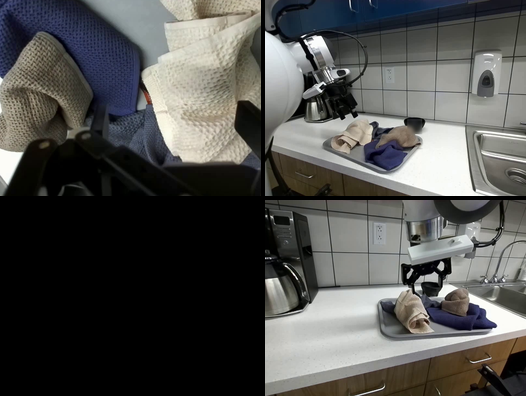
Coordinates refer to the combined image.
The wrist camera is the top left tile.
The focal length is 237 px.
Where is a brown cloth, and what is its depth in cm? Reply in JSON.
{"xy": [37, 93], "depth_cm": 28.2}
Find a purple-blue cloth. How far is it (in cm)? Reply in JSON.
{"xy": [73, 44], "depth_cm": 27.7}
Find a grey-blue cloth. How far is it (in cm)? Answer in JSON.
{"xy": [127, 129], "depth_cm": 34.2}
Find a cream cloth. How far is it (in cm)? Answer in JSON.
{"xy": [207, 90], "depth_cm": 21.7}
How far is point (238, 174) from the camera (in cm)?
8.8
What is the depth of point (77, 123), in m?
0.34
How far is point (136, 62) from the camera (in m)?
0.29
